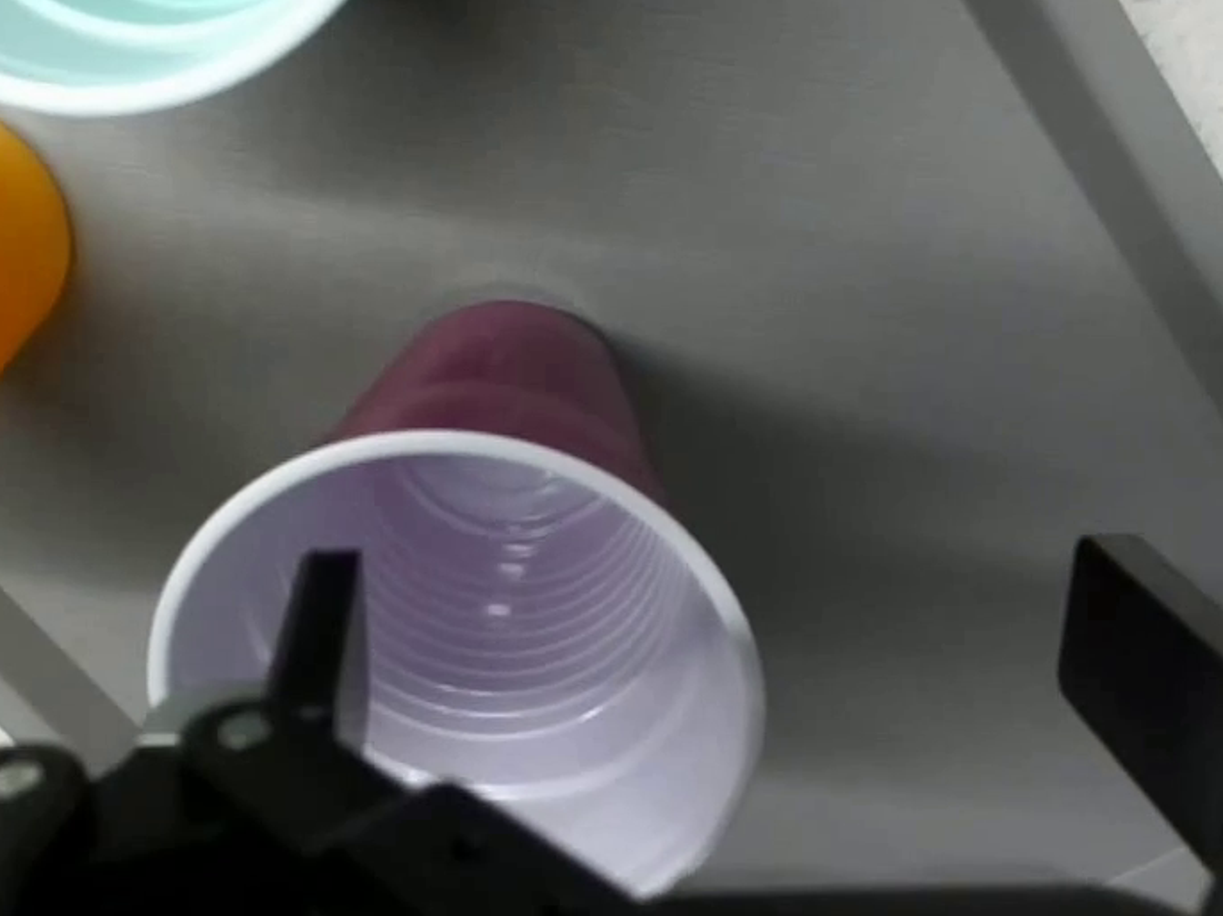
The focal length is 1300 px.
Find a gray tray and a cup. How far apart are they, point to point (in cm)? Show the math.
Gray tray: pixel (724, 91), depth ~ 27.0 cm
Cup: pixel (558, 638), depth ~ 26.4 cm
Gap across the image ~ 11.8 cm
Depth gap = 27.0 - 26.4 = 0.6 cm
Straight-line distance = sqrt(gap across the image**2 + depth gap**2) = sqrt(11.8**2 + 0.6**2) = 11.8 cm
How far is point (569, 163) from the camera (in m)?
0.28
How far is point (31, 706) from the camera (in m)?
0.34
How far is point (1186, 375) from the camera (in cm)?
28.4
